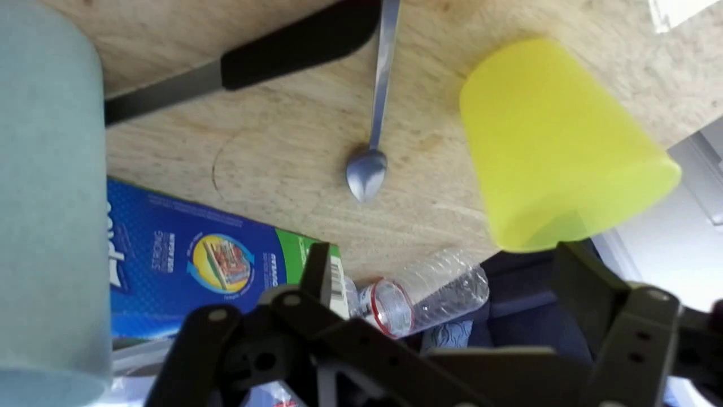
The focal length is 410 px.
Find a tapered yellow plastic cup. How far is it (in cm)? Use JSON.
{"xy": [548, 146], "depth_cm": 15.7}
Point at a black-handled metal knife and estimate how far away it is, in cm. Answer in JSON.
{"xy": [248, 68], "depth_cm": 16.5}
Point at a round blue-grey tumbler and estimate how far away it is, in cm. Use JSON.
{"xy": [53, 197], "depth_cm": 11.3}
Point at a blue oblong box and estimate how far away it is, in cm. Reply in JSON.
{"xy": [192, 265], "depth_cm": 24.0}
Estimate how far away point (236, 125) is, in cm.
20.6
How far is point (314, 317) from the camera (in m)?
0.106
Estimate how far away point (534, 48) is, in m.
0.189
